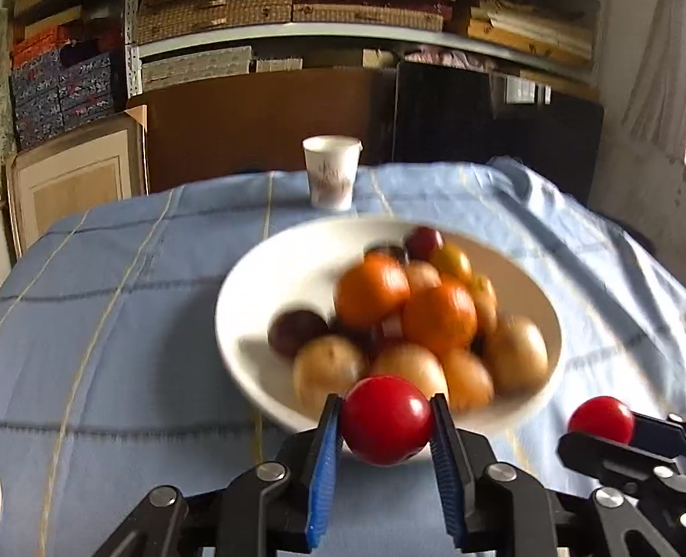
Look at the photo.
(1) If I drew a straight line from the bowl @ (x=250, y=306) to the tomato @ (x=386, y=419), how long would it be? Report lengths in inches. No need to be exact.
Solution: 7 inches
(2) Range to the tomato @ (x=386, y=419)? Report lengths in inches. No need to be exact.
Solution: 4 inches
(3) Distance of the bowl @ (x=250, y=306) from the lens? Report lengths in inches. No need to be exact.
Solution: 11 inches
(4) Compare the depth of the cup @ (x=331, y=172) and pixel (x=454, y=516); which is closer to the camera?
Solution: pixel (x=454, y=516)
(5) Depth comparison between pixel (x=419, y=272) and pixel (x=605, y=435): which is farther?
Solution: pixel (x=419, y=272)
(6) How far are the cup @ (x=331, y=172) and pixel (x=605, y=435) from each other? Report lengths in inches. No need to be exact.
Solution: 16 inches
